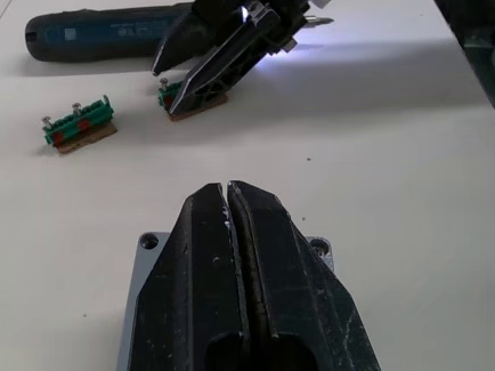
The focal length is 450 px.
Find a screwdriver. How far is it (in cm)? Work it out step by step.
Position in the image: (119, 27)
Edges: (106, 10), (110, 59)
Apparent span = √((110 − 106)² + (59 − 10)²) = 49 px
True span ≈ 3.6 cm
Distance = focal length × true span / apparent span = 450 × 3.6 / 49 = 33.1 cm
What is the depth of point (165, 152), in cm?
29.0
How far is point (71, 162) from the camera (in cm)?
29.6
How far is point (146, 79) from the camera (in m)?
0.341
